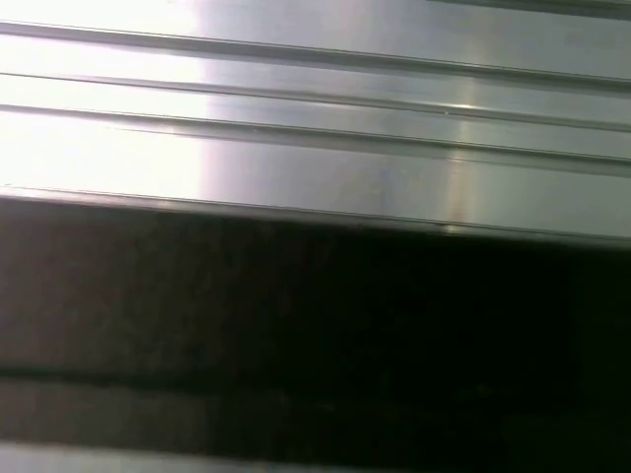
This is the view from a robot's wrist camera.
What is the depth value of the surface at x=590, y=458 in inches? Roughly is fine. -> Roughly 7 inches.
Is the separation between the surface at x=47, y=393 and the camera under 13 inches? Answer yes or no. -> Yes.
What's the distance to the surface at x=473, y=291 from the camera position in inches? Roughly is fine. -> Roughly 7 inches.
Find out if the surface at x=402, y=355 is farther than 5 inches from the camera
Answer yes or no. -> Yes.
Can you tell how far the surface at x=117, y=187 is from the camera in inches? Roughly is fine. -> Roughly 7 inches.
